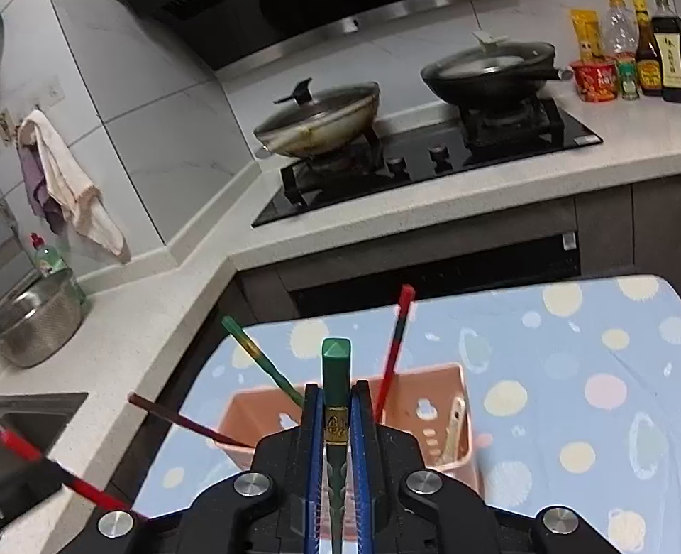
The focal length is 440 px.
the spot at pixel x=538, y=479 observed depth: 13 inches
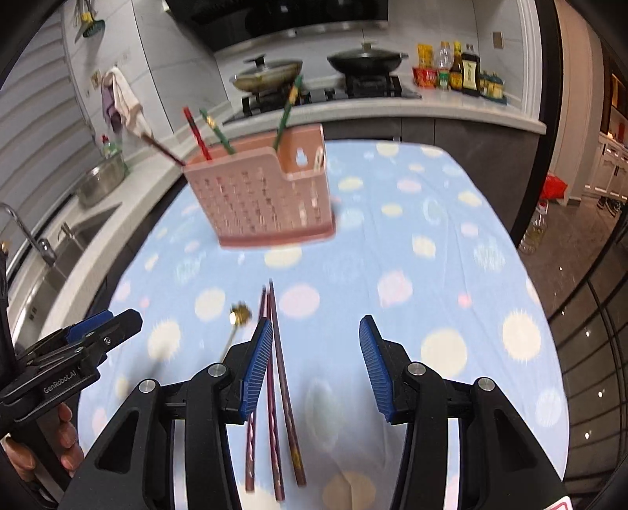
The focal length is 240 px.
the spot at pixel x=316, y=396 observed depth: 8 inches
